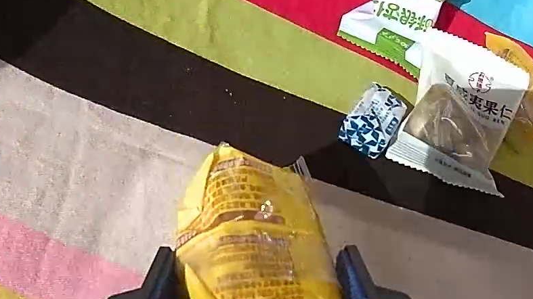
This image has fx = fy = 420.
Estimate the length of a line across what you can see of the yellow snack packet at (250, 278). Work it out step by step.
Real span ≈ 3.7 cm
Endpoints: (182, 285), (333, 270)
Apparent span = √((333 − 182)² + (285 − 270)²) = 152 px
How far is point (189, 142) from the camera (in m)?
0.16
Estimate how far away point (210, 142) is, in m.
0.17
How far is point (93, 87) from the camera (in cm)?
16.4
